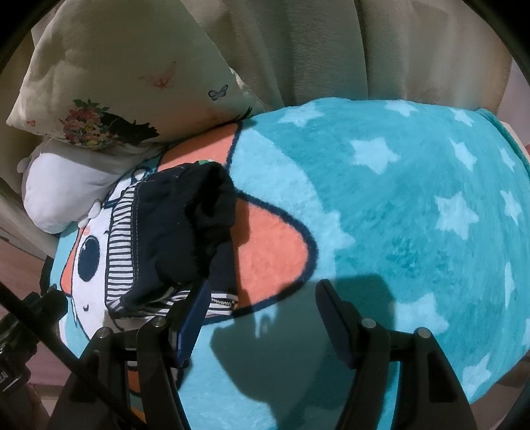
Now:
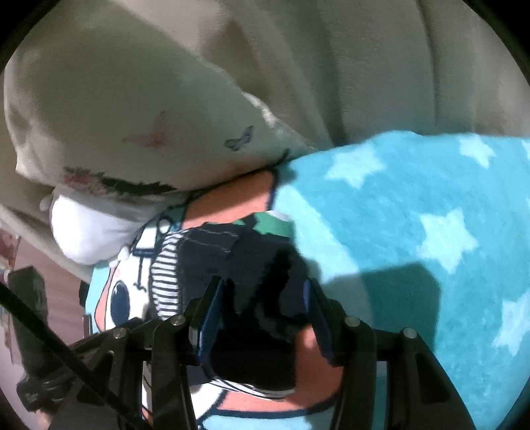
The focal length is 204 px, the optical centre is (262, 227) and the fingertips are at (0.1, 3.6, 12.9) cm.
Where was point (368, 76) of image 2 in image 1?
[316, 58]
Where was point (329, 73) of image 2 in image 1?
[287, 56]
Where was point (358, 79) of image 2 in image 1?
[308, 60]
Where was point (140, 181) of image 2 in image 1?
[134, 120]
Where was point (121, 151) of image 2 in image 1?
[132, 88]
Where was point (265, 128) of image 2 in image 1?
[236, 88]
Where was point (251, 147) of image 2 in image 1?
[225, 99]
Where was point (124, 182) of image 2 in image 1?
[121, 119]
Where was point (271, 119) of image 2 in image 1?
[241, 83]
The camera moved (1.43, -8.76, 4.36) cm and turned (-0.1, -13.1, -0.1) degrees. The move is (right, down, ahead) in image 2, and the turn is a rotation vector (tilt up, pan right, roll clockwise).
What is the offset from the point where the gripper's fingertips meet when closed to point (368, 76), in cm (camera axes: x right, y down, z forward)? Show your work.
Same point in image 1: (316, 58)
Lens distortion: too large to triangulate
Depth by eye: about 12.3 cm
Right of the camera: about 9.3 cm
Down from the camera: about -13.3 cm
Offset = (right, down, depth) - fingertips = (9.3, -13.3, 12.3) - (0.1, 3.6, 12.9) = (9.2, -16.9, -0.6) cm
Would the fingertips close on that exact spot? no
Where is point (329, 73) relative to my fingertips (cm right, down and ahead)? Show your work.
Same point in image 1: (287, 56)
Lens distortion: too large to triangulate
Depth by eye: about 13.0 cm
Right of the camera: about 5.7 cm
Down from the camera: about -13.2 cm
Offset = (right, down, depth) - fingertips = (5.7, -13.2, 13.0) - (0.1, 3.6, 12.9) = (5.6, -16.8, 0.1) cm
Would the fingertips close on that exact spot? no
